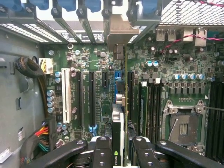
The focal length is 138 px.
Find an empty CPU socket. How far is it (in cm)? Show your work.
Pixel: (184, 128)
Endpoints: (162, 121), (205, 123)
Size in pixels = √((205 - 162)² + (123 - 121)²) = 43 px
True size ≈ 7.8 cm
Depth = focal length · true size / size in pixels = 138 · 7.8 / 43 = 25.0 cm
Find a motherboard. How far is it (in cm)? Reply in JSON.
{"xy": [87, 56], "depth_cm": 22.1}
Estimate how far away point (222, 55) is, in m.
0.228
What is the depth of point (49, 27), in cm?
13.9
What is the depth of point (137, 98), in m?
0.229
